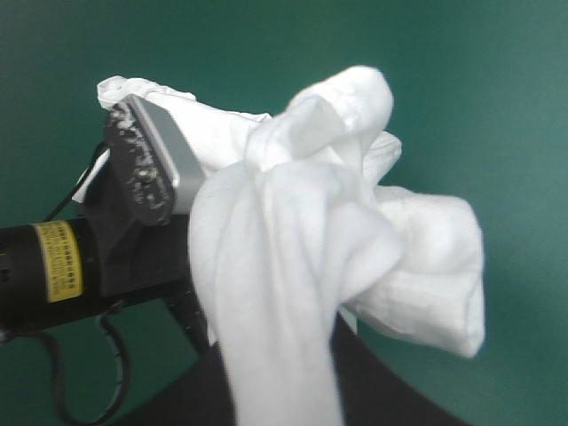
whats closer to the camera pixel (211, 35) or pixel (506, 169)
Pixel (506, 169)
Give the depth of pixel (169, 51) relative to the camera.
45.6 cm
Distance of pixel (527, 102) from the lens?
28.9 cm
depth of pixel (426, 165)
31.2 cm
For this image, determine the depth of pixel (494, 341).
27.1 cm
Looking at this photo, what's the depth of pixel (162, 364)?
38.6 cm
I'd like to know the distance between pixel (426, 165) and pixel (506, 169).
5.0 cm
